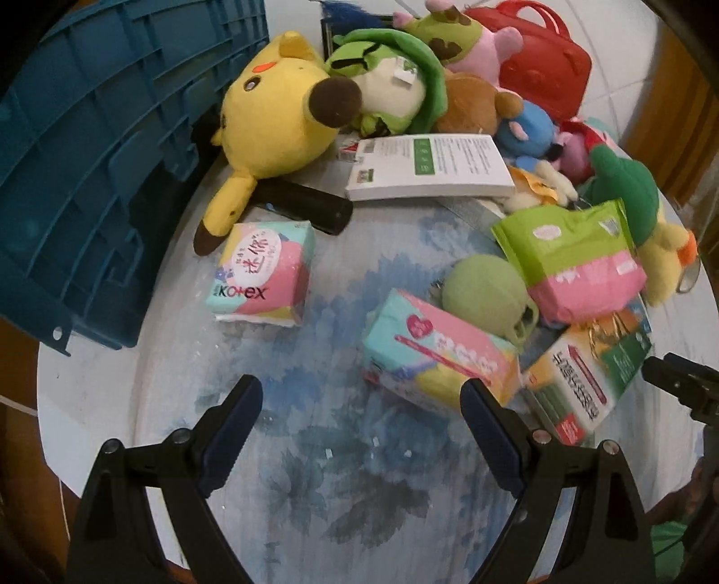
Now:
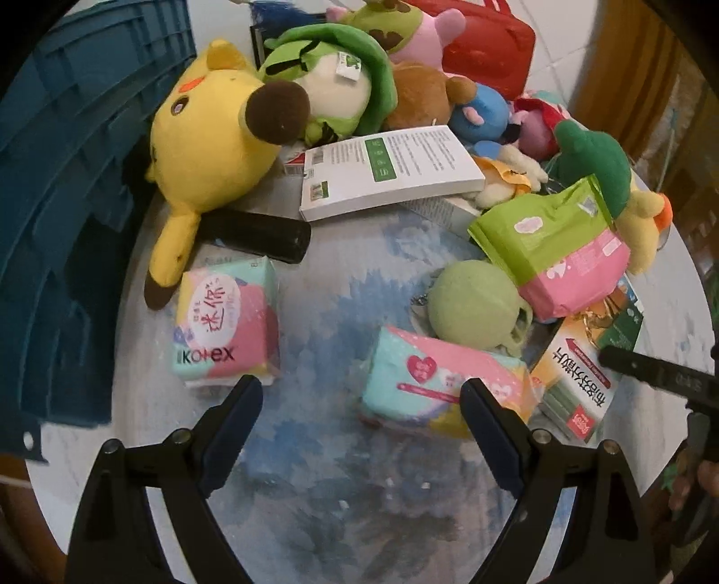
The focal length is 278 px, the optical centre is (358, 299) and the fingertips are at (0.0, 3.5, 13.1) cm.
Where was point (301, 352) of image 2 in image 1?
[323, 310]
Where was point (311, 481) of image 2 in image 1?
[304, 425]
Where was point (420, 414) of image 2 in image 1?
[409, 366]
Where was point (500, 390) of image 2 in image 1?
[486, 364]
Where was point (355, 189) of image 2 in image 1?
[397, 179]
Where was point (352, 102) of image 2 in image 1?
[406, 103]
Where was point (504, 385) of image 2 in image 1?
[491, 361]
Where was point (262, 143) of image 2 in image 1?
[320, 126]
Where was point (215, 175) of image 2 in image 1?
[275, 147]
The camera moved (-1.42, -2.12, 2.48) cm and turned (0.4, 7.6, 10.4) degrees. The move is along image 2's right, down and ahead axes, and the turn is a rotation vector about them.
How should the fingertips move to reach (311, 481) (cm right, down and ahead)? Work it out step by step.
Match in image 1: (304, 425)
Lens distortion: too large to triangulate
Depth by eye: about 16.0 cm
Right of the camera: about -3.3 cm
Down from the camera: about 12.6 cm
Offset = (right, down, depth) - fingertips = (-3.3, 12.6, 16.0) - (0.0, 3.5, 13.1) = (-3.3, 9.1, 2.9) cm
Between the fingers? no
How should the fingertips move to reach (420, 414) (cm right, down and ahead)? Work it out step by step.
Match in image 1: (409, 366)
Lens distortion: too large to triangulate
Depth by eye: about 11.6 cm
Right of the camera: about 2.8 cm
Down from the camera: about 5.2 cm
Offset = (right, down, depth) - fingertips = (2.8, 5.2, 11.6) - (0.0, 3.5, 13.1) = (2.8, 1.7, -1.5) cm
Between the fingers? maybe
